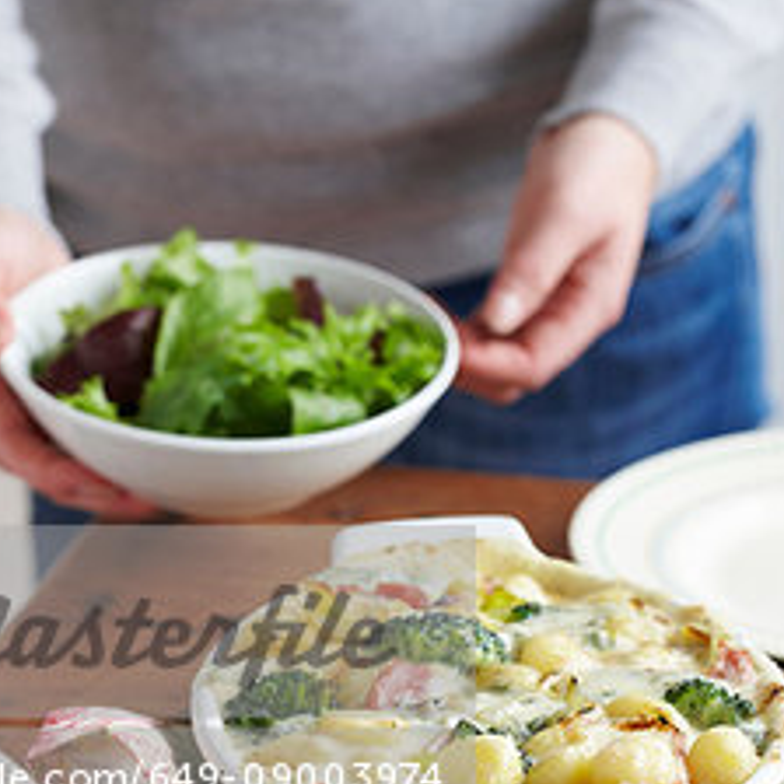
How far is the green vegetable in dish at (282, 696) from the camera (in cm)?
86.3
